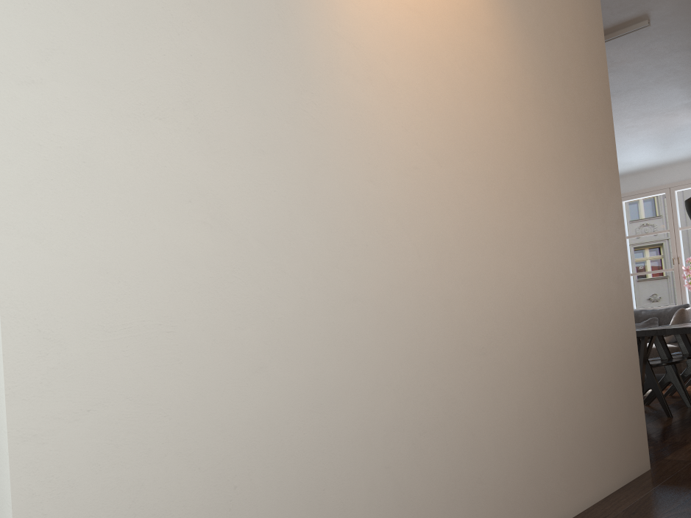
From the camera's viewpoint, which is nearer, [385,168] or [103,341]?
[103,341]

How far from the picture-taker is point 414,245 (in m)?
2.01

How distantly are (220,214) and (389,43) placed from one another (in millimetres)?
917

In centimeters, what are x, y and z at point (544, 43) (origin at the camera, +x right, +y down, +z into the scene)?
(87, -95, 296)

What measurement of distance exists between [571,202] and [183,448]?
7.30 feet

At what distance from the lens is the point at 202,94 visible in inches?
58.5

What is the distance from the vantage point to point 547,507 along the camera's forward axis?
242cm

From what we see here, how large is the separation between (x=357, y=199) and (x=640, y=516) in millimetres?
1769

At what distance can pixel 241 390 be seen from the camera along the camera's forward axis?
56.6 inches

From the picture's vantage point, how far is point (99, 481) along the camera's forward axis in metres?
1.17

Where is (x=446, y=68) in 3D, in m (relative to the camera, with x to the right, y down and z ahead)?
(0.35, -0.65, 2.30)

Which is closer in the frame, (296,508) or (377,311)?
(296,508)

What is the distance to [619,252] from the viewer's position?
10.9 feet

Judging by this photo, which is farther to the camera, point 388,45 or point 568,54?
point 568,54

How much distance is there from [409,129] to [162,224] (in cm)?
99

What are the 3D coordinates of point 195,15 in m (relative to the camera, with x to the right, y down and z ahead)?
(-0.34, -0.55, 1.51)

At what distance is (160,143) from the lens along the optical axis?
138cm

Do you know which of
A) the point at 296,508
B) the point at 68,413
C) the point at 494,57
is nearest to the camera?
the point at 68,413

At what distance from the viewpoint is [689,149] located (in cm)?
827

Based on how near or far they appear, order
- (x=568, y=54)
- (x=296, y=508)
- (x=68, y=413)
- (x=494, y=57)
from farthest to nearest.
(x=568, y=54) > (x=494, y=57) > (x=296, y=508) > (x=68, y=413)

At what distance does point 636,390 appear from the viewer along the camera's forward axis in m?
3.28

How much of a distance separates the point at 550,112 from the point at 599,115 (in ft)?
1.95

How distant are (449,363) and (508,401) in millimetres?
389
